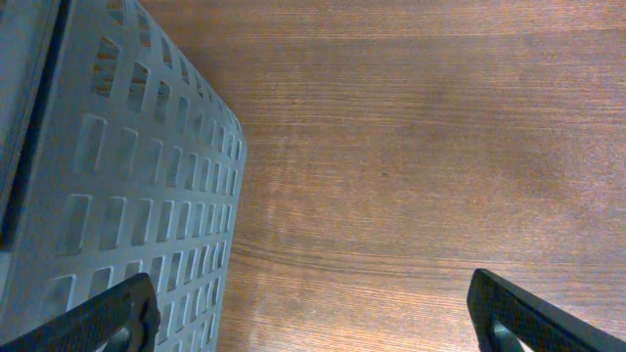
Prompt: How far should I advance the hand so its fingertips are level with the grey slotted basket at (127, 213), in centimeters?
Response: 7.5 centimeters.

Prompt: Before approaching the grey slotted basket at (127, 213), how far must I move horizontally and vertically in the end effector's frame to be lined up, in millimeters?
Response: The gripper should go 101 millimeters left and 22 millimeters down.

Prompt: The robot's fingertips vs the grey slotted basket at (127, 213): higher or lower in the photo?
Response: In the photo, the robot's fingertips appear lower than the grey slotted basket at (127, 213).

